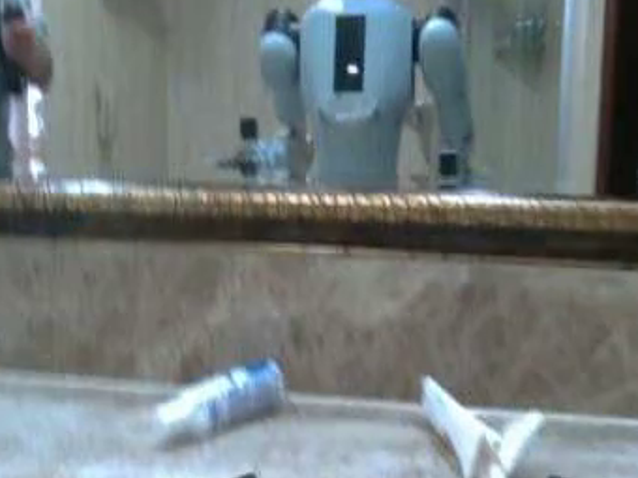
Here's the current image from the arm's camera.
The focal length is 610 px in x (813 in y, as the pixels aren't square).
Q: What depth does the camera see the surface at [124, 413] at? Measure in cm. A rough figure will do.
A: 66
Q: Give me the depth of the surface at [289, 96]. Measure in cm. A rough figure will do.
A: 164
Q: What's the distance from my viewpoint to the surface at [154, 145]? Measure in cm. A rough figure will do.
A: 311
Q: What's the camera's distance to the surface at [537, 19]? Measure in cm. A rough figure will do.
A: 163
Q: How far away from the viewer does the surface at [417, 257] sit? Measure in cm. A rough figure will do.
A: 66
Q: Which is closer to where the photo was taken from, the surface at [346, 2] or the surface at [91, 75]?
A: surface at [346, 2]
